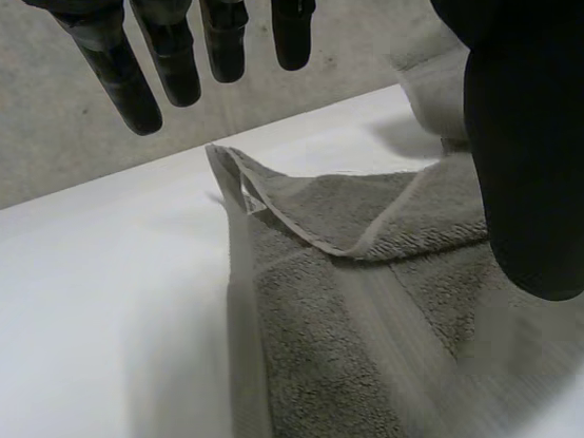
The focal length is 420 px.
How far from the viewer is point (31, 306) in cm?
34.3

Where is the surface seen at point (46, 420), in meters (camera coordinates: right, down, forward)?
(-0.137, 0.113, 0.233)

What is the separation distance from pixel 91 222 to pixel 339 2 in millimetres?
555

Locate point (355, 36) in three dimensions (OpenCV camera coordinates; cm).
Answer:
(11.8, -33.6, 76.2)

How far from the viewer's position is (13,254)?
0.45 metres

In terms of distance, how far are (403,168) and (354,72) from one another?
430mm

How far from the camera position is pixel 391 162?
441 millimetres

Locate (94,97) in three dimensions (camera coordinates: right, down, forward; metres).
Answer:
(-0.295, -0.181, 0.628)

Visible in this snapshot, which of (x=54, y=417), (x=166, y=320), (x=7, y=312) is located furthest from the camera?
(x=7, y=312)

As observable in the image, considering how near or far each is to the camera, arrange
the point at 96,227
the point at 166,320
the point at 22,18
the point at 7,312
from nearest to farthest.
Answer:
1. the point at 166,320
2. the point at 7,312
3. the point at 96,227
4. the point at 22,18

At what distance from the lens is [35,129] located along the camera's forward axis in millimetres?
612

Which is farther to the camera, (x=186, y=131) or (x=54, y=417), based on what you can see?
(x=186, y=131)

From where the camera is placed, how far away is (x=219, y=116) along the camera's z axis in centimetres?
71.1

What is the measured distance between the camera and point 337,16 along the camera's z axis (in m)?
0.74

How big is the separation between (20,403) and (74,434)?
0.05m

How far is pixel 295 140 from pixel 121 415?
0.44m

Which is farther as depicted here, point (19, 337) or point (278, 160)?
point (278, 160)

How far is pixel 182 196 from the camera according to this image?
1.629 feet

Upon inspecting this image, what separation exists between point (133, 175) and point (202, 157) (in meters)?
0.11

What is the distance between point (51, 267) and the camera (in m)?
0.40

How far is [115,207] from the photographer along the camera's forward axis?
0.52m

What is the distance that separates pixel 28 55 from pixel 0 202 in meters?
0.22
